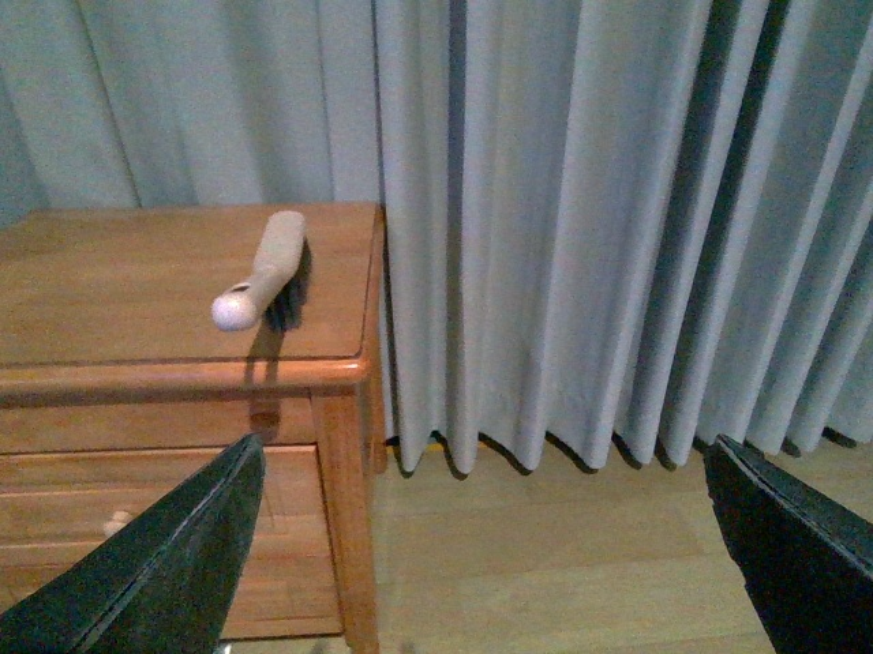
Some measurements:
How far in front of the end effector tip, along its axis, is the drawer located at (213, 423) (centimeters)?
28.1 centimeters.
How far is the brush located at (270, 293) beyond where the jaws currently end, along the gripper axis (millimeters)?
329 millimeters.
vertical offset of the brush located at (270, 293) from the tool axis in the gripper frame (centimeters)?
Down 12.7 centimeters.
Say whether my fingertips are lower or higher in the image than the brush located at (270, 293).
Lower.
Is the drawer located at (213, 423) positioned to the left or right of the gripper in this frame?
Left.
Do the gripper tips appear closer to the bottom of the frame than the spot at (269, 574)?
No.
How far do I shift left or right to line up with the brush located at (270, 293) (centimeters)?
Left 14.7 centimeters.
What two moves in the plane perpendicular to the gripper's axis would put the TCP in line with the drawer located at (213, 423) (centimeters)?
Left 19.7 centimeters / down 22.4 centimeters.
